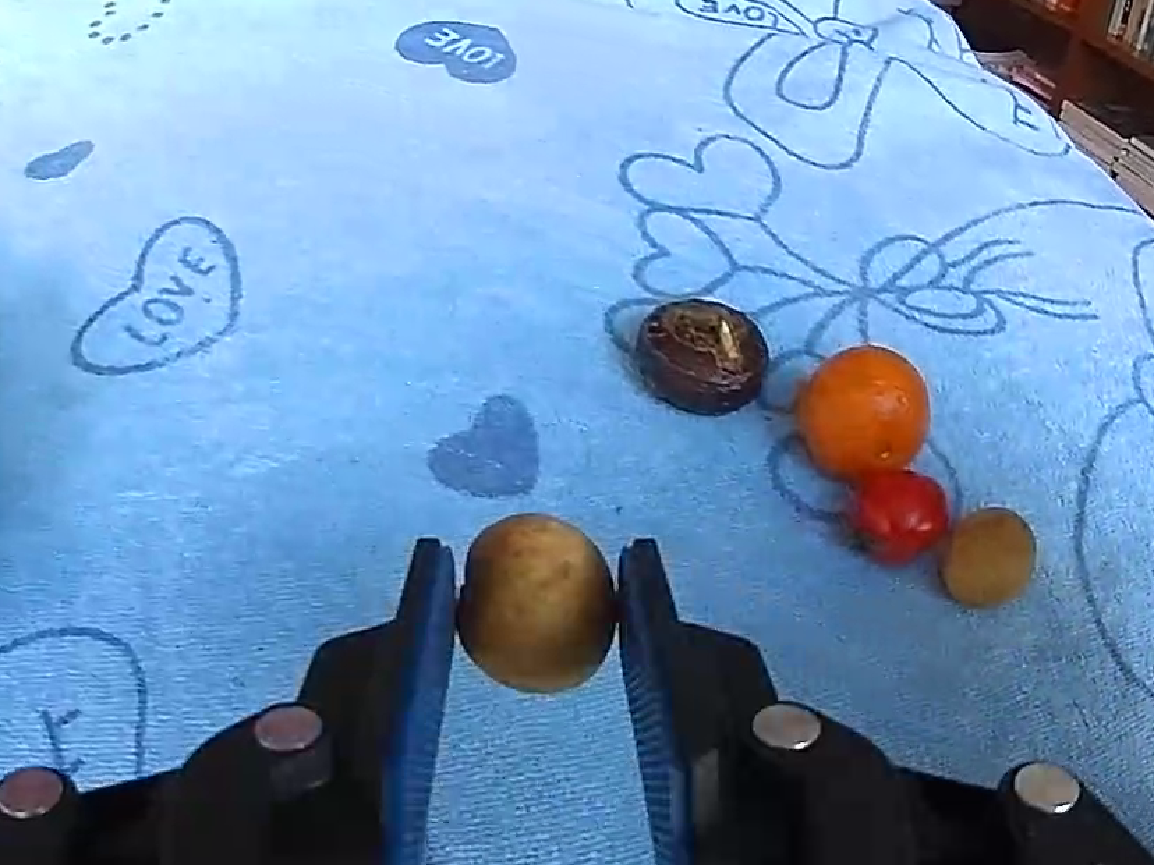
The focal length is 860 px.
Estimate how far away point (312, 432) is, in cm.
23.8
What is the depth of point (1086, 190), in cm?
39.3
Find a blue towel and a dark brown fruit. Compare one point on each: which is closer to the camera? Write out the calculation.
Blue towel: at (325, 223), depth ≈ 31.2 cm
Dark brown fruit: at (704, 355), depth ≈ 24.7 cm
Compare the depths: 24.7 < 31.2
Closer to the camera: dark brown fruit
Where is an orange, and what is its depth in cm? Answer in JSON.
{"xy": [867, 412], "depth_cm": 22.0}
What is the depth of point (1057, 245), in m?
0.346
